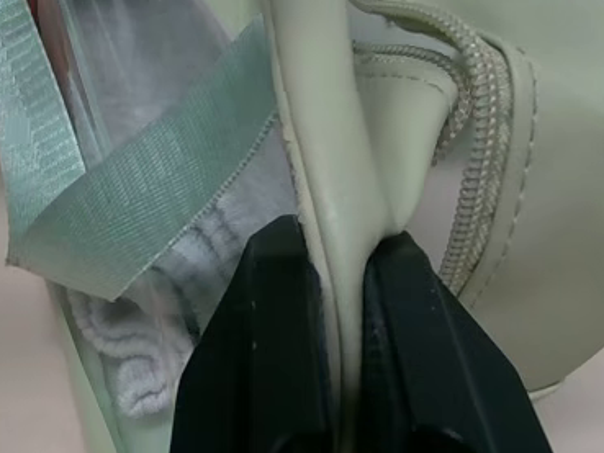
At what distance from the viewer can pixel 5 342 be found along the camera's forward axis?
7.57 inches

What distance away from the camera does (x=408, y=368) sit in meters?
0.065

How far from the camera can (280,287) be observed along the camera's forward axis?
0.071m

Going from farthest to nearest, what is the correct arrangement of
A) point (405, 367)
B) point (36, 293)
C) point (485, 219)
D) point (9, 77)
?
point (36, 293) → point (9, 77) → point (485, 219) → point (405, 367)

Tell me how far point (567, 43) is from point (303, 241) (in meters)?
0.059

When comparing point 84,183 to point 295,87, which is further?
point 84,183

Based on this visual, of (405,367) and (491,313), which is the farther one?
(491,313)

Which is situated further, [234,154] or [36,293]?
[36,293]

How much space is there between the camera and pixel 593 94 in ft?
0.334

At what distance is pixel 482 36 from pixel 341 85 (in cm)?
3.0

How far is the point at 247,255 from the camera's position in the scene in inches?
3.05

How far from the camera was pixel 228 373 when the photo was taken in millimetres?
66

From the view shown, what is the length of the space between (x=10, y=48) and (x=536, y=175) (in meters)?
0.137

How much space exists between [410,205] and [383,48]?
2.8 centimetres

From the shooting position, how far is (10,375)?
0.187 metres

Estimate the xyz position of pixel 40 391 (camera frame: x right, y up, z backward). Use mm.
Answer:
(-76, -48, -187)

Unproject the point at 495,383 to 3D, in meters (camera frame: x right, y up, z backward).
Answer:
(0.019, -0.015, -0.067)

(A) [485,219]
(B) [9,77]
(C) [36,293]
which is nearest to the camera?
(A) [485,219]

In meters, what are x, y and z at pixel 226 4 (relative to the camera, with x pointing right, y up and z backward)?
(-0.013, 0.037, -0.105)

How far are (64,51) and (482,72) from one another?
0.121 meters

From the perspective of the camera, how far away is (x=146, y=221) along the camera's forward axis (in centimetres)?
11.4

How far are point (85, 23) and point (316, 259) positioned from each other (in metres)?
0.126

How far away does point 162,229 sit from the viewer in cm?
11.4
